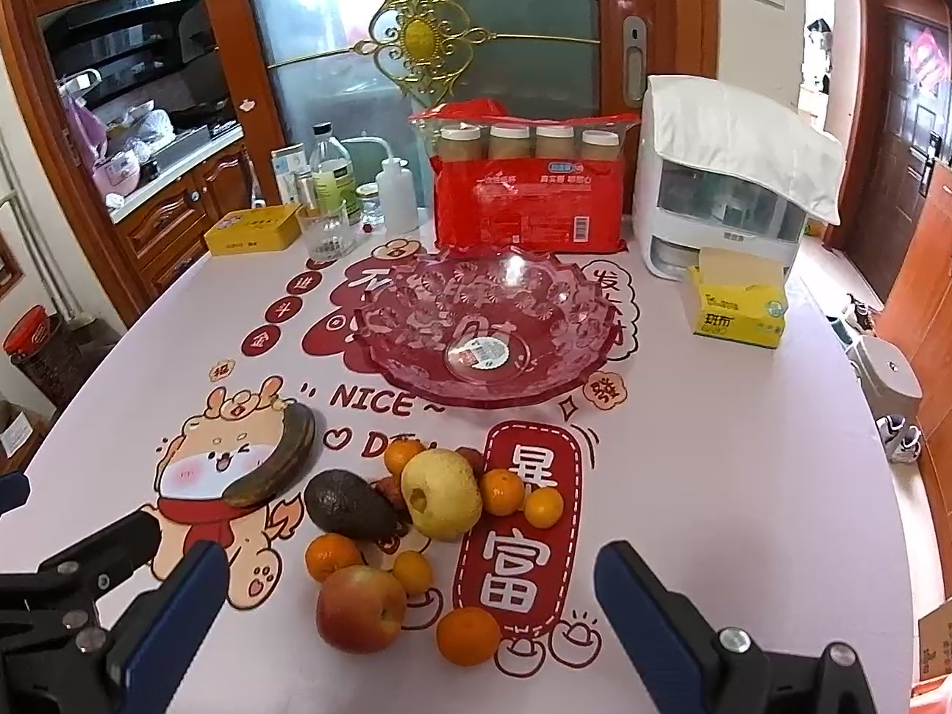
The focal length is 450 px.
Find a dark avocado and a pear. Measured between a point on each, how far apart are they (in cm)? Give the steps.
Dark avocado: at (342, 504), depth ≈ 35.4 cm
Pear: at (440, 490), depth ≈ 33.3 cm
Offset in the image plane ≈ 7.8 cm
Depth offset = 35.4 - 33.3 = 2.1 cm
Distance = √(offset in the image plane² + depth offset²) = √(7.8² + 2.1²) = 8.1 cm
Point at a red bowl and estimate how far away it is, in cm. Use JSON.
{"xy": [469, 328], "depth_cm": 53.6}
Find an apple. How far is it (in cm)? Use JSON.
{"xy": [359, 603], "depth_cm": 28.6}
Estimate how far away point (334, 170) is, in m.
0.681
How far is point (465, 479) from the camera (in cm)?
33.6
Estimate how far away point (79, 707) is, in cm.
4.8
